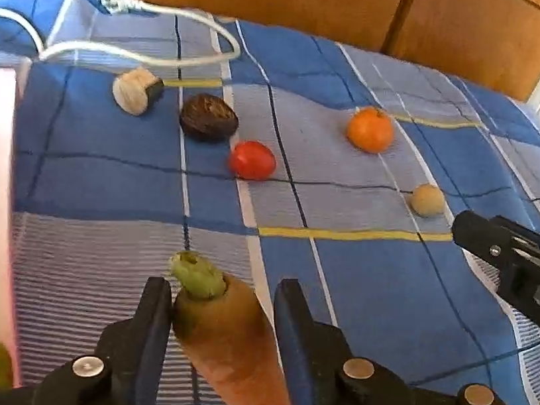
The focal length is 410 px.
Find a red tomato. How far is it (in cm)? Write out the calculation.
Position in the image: (251, 161)
Edges: (228, 160), (275, 160)
Apparent size = 275 − 228 = 47 px
Actual size ≈ 3.1 cm
Depth = focal length × actual size / apparent size = 410 × 3.1 / 47 = 27.0 cm
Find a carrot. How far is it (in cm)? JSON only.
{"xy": [222, 329], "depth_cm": 10.9}
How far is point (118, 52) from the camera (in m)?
0.308
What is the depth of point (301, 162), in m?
0.305
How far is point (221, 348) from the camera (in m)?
0.109
